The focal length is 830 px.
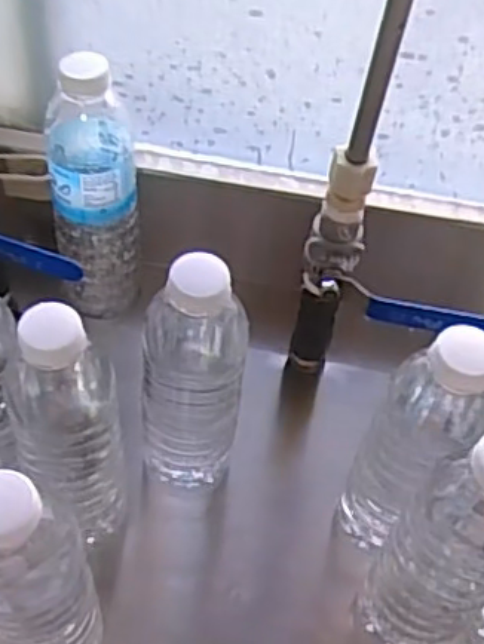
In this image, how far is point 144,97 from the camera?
2.253 feet

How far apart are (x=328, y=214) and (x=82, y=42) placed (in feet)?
0.909

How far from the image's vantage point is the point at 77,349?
1.309 ft

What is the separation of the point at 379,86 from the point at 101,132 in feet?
0.702

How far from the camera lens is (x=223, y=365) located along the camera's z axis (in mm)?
465

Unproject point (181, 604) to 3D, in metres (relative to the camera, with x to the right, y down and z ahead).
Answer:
(-0.046, 0.216, 0.626)

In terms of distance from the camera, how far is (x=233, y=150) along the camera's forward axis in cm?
71.2

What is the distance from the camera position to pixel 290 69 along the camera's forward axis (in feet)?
2.105

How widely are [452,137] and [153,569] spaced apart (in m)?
0.401

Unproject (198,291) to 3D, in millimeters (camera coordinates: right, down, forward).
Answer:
(-22, -15, 411)

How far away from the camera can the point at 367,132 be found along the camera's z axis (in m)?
0.470

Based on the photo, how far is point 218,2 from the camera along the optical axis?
61.3cm

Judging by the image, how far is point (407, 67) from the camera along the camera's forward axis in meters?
0.627

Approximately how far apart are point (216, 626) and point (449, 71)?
45.3cm

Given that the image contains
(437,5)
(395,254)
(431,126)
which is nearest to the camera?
(437,5)

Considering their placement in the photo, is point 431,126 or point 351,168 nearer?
point 351,168

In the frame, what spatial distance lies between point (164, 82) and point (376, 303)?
280 mm

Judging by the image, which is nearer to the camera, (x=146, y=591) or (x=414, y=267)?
(x=146, y=591)

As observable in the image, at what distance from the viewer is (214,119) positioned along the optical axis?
0.691 m

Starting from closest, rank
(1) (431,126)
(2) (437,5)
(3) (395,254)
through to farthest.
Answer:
(2) (437,5), (1) (431,126), (3) (395,254)

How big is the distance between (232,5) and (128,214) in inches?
6.76

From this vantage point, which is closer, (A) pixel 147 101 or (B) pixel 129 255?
(B) pixel 129 255

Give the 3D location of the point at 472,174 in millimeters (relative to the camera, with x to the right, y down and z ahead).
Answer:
(186, -119, 689)
